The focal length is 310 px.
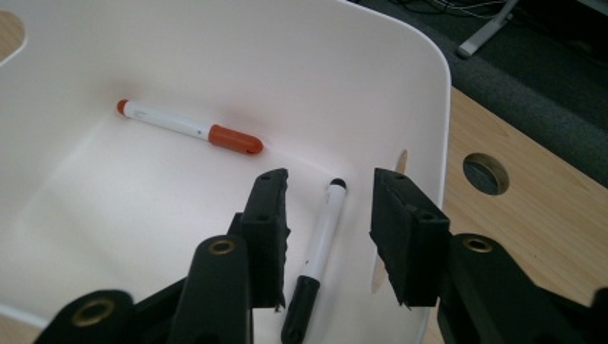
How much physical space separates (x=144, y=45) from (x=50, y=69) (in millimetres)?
65

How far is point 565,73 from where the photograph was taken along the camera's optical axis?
1.53m

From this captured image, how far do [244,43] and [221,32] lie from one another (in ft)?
0.06

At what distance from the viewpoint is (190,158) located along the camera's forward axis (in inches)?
10.70

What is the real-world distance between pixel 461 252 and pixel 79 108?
0.29m

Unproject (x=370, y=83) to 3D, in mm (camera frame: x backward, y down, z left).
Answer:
(-202, -58, -44)

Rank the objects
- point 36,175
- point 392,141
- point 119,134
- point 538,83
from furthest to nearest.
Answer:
1. point 538,83
2. point 119,134
3. point 36,175
4. point 392,141

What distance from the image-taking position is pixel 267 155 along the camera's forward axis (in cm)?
28.2

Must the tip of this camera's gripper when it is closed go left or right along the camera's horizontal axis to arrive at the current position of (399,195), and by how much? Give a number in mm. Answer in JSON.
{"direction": "right", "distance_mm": 17}

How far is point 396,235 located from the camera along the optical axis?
0.274 ft

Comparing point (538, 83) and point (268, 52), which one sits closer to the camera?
point (268, 52)

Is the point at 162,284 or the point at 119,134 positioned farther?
the point at 119,134

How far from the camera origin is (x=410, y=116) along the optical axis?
0.18 meters

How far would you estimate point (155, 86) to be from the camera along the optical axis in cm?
27.3

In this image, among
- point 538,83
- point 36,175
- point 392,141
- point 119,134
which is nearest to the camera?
point 392,141

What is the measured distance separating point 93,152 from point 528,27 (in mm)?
2161

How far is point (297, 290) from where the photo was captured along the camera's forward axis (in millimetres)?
224

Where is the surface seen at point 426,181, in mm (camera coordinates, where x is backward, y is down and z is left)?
(-127, 3, -51)

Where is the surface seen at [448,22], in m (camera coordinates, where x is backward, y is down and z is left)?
(-1.617, -0.790, -0.761)

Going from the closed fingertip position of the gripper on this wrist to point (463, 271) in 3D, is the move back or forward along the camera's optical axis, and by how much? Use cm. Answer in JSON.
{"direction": "back", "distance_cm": 5.0}

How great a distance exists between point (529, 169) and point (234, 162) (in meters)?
0.31

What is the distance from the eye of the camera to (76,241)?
22.5 centimetres

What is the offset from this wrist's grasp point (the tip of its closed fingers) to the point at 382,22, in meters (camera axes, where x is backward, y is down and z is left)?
(-0.057, -0.091, -0.035)

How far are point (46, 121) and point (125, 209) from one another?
0.09 metres

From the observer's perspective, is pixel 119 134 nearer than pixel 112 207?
No

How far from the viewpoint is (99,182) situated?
24.9cm

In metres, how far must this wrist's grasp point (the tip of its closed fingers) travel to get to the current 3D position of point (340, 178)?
0.17
